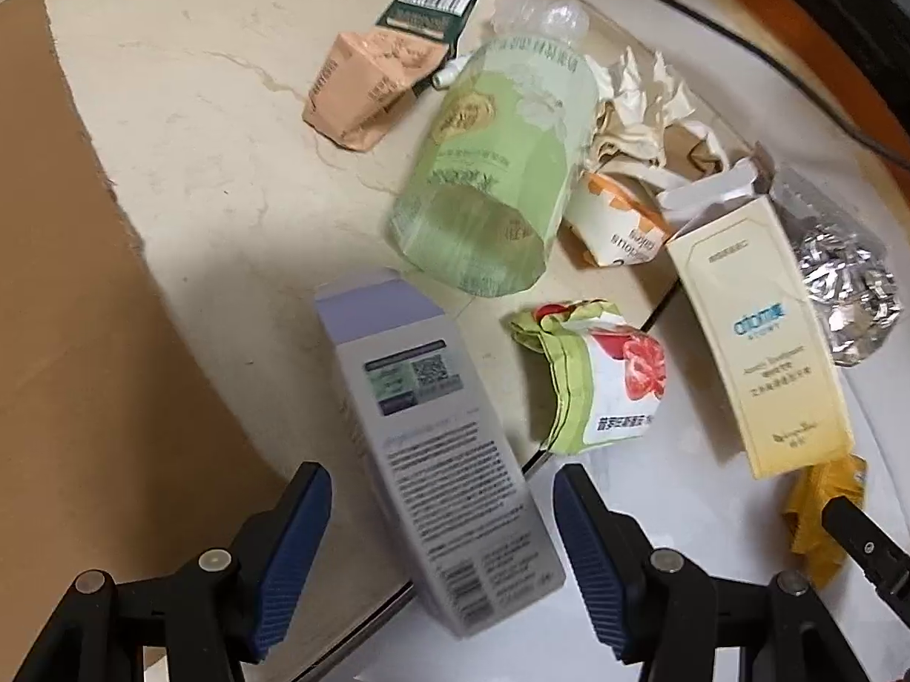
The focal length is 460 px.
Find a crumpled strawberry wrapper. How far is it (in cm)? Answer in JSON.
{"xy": [593, 379], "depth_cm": 14.2}
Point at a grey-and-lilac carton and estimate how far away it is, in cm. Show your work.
Location: (433, 445)
Endpoints: (371, 473), (498, 418)
Size in the image = sqrt((498 - 371)^2 + (473 - 418)^2) = 138 px
Physical size ≈ 3.5 cm
Depth = focal length * physical size / size in the image = 460 * 3.5 / 138 = 11.7 cm
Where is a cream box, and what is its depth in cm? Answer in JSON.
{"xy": [762, 334], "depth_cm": 15.1}
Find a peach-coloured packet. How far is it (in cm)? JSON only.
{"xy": [366, 81], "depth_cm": 15.3}
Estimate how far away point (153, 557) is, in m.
0.10
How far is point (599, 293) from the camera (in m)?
0.19
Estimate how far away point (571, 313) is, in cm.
15.1
